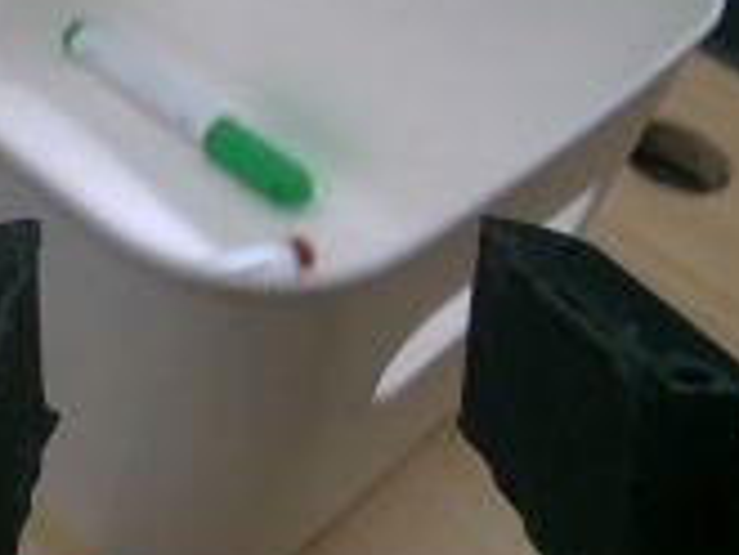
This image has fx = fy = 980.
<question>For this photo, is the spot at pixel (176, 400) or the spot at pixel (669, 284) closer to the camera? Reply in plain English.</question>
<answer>The spot at pixel (176, 400), by the look of it.</answer>
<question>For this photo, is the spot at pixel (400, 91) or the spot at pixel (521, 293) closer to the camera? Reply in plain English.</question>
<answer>The spot at pixel (521, 293), by the look of it.</answer>
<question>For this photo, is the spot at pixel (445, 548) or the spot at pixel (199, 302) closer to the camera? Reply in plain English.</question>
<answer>The spot at pixel (199, 302), by the look of it.</answer>
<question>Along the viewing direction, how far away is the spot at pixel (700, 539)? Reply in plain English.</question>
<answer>About 78 millimeters from the camera.</answer>
